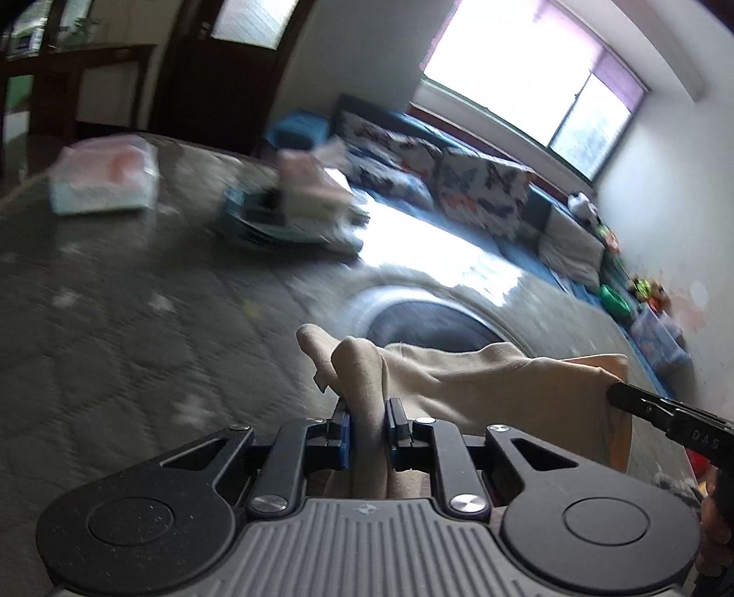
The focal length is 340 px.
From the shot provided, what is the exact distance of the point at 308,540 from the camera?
0.162 ft

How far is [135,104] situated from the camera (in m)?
1.540

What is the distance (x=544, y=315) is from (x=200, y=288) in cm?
52.3

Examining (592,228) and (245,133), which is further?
(592,228)

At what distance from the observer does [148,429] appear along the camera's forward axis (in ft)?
0.551

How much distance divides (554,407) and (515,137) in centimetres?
293.2

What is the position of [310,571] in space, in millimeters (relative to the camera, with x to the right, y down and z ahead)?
(-9, 39, 42)

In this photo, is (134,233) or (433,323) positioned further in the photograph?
(433,323)

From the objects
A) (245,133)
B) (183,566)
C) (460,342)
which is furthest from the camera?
(245,133)

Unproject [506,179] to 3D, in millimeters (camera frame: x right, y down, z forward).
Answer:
(852, -888, 1861)

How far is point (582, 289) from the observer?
6.518ft

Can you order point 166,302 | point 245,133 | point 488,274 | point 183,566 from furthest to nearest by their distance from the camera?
point 245,133 > point 488,274 > point 166,302 > point 183,566

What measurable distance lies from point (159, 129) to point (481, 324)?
2.534 m

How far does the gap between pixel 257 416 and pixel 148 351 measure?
94 mm

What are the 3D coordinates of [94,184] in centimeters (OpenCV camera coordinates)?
(-29.0, -14.4, 24.6)

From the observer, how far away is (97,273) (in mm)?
225

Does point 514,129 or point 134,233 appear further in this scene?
point 514,129

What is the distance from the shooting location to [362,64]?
158.3 centimetres

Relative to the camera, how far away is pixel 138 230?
0.927 ft

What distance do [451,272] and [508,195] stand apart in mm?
1756

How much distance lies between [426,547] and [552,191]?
2944mm

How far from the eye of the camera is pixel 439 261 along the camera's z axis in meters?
0.502

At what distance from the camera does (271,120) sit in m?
1.781
